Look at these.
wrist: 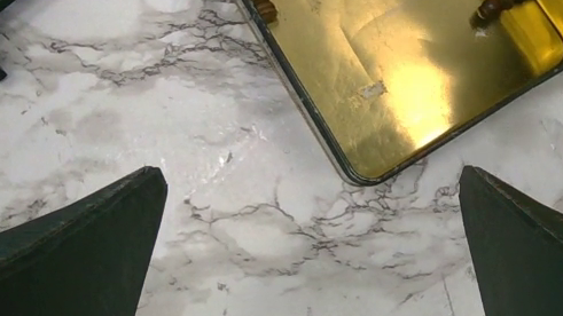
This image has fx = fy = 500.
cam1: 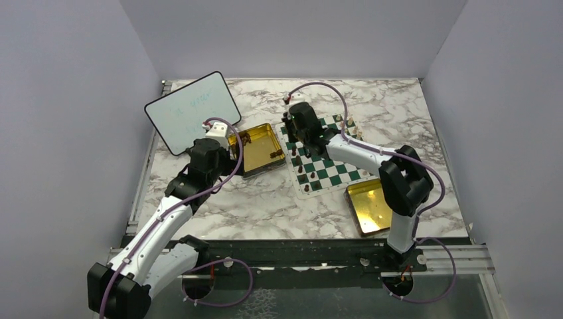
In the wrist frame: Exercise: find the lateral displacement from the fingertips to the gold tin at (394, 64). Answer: Right 4.6 cm.
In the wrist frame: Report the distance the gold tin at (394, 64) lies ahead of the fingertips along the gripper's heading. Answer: Roughly 14.5 cm.
